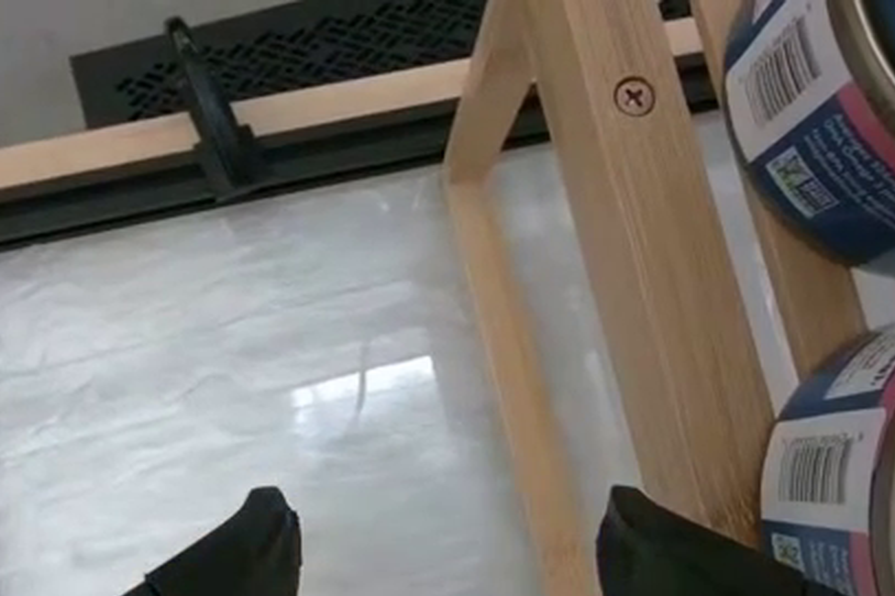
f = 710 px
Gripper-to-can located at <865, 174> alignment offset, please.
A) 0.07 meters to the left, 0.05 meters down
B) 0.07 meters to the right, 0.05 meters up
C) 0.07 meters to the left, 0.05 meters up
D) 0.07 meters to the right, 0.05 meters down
B
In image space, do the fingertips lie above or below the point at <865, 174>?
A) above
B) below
B
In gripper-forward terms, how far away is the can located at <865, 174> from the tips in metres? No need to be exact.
0.03 meters
